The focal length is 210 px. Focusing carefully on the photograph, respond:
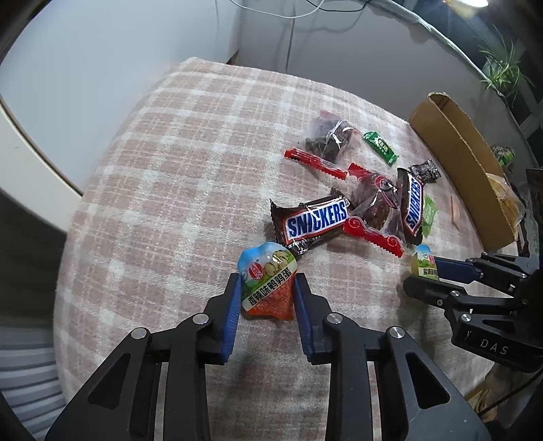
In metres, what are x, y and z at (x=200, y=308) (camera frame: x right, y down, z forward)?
(-0.043, 0.053, 0.121)

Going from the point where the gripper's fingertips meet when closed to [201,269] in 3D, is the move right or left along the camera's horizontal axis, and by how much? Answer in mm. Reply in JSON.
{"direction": "left", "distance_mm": 43}

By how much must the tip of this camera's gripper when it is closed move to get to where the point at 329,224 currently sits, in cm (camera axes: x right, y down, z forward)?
(4.2, -3.5, 0.5)

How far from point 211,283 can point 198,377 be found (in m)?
0.08

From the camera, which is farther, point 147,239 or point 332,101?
point 332,101

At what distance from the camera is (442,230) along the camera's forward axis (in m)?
0.18

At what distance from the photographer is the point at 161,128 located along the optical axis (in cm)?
16.4

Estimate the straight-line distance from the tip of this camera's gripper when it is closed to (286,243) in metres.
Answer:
0.03

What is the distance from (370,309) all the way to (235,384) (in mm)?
110

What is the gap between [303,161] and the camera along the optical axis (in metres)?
0.17

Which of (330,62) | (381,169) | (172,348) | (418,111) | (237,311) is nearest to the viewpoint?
(172,348)

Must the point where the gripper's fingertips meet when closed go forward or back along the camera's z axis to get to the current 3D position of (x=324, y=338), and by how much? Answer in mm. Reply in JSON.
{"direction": "back", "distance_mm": 63}

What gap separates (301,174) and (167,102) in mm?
161

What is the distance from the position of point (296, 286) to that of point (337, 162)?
0.12 metres

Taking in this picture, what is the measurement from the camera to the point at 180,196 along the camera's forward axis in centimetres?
14.6

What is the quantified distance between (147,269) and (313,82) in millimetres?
274

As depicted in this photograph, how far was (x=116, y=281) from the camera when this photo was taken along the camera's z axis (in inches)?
4.56

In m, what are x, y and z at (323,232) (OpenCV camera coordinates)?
(0.037, 0.005, 0.134)

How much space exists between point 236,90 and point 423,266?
250mm

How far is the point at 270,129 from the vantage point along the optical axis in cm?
18.0

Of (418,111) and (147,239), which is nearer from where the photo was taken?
(147,239)

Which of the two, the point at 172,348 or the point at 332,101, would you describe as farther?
the point at 332,101

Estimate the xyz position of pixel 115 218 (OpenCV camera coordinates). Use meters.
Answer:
(-0.118, -0.005, 0.131)

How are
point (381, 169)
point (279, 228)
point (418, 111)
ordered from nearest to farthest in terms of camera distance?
1. point (279, 228)
2. point (381, 169)
3. point (418, 111)

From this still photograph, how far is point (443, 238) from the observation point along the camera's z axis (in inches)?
6.83

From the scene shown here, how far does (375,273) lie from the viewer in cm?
14.6

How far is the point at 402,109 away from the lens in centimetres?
54.1
